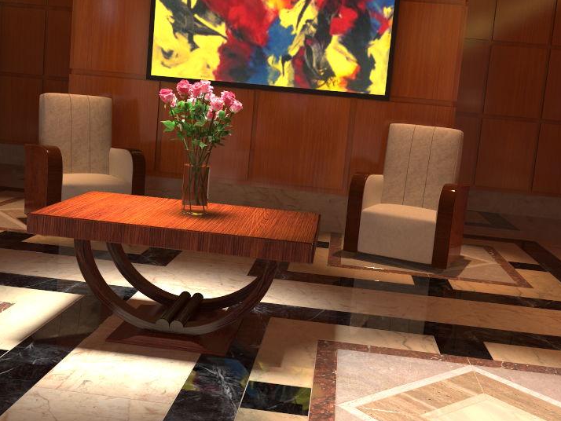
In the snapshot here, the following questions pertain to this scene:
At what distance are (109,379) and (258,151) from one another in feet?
11.2

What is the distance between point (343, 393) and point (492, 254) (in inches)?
126

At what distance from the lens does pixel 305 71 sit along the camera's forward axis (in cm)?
557

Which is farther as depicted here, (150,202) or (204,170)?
(150,202)

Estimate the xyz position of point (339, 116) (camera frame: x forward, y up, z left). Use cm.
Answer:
(567, 77, -48)

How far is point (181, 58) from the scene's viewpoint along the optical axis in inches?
223

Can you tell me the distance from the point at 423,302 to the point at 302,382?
1.46m

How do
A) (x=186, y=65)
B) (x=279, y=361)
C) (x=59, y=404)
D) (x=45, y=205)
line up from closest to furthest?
(x=59, y=404), (x=279, y=361), (x=45, y=205), (x=186, y=65)

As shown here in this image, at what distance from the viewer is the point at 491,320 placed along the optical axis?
377 cm

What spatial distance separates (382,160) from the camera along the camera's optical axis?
5687 mm

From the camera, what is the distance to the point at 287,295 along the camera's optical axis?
153 inches

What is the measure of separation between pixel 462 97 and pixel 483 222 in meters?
1.49

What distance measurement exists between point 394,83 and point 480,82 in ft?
8.01

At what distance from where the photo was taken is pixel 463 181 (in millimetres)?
7808

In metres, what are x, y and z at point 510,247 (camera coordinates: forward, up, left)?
(5.91, -0.31, -1.94)

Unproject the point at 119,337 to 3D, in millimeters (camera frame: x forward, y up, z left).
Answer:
(2988, -541, 686)

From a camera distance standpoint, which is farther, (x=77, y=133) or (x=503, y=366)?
(x=77, y=133)

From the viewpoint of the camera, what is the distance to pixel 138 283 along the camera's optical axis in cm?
334

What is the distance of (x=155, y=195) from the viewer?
5.95m

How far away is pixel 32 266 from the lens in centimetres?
400

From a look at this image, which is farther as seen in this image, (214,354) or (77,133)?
(77,133)

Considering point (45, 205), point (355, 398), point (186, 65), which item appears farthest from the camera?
point (186, 65)

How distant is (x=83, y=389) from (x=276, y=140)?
3.54m
